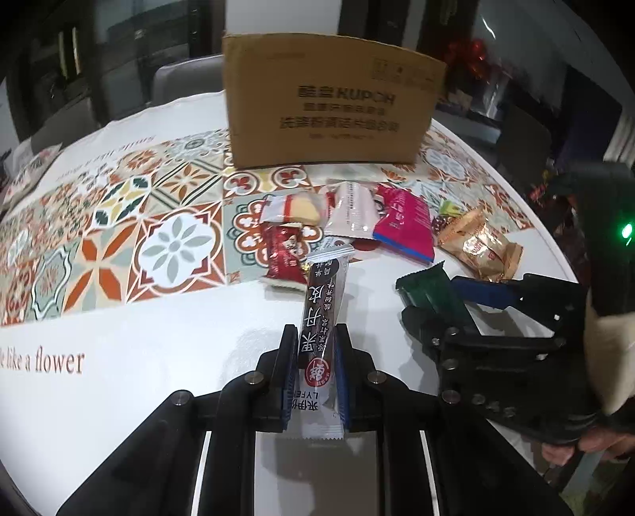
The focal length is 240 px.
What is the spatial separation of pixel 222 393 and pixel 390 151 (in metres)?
0.295

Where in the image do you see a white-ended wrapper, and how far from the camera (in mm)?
[322,330], 120 mm

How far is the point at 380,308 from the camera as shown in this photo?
6.59 inches

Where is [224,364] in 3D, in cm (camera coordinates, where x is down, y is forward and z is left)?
(5.9, 13.6, 5.6)

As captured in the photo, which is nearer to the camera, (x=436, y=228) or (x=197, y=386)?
(x=197, y=386)

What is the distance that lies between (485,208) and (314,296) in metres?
0.277

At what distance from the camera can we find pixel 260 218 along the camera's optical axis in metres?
0.200

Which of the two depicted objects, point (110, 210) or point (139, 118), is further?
point (139, 118)

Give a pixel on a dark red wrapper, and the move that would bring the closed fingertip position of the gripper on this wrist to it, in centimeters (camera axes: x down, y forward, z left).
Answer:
(284, 252), offset (-4.7, 3.3, 2.0)

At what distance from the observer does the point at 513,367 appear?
0.230ft

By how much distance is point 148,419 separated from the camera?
0.165ft

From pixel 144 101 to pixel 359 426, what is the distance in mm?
1680

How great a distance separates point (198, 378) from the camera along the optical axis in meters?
0.128

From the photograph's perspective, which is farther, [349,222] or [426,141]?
[426,141]

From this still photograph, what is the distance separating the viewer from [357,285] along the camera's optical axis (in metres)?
0.177

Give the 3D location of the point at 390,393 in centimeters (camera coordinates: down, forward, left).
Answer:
(3.9, 6.7, -2.4)

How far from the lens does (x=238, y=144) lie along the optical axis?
215mm

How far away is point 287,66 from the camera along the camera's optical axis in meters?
0.157

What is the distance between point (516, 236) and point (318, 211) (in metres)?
0.265

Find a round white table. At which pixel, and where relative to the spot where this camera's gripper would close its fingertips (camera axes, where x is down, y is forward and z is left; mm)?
(159, 381), offset (37, -8, 100)
